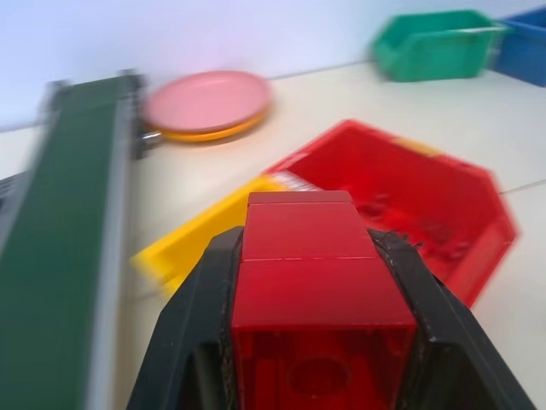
Question: What is the range offset of the point at (187, 229) behind the point at (351, 208)?
Answer: 15.3 cm

Question: What is the depth value of the point at (497, 223)?
Answer: 25.7 cm

Question: Determine the distance from the point at (284, 249) to the point at (187, 229).
Answer: 18.3 cm

Question: Could you estimate how far the point at (130, 126) is from the camera?
Answer: 40.4 cm

